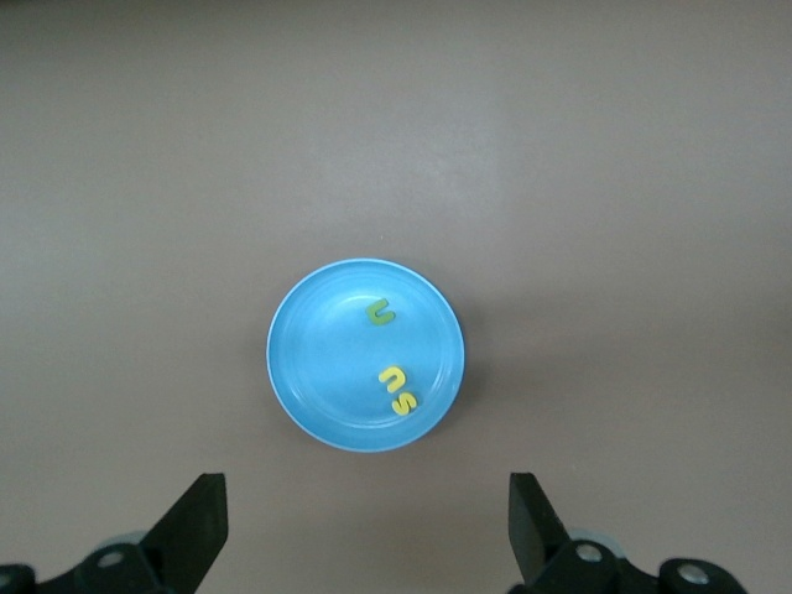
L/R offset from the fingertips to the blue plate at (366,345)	left: 0.024 meters
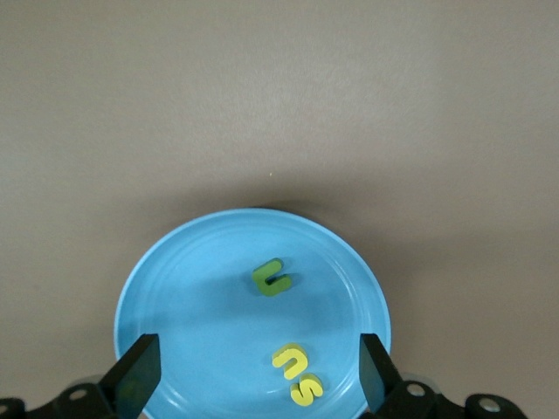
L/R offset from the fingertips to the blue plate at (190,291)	left: 0.059 meters
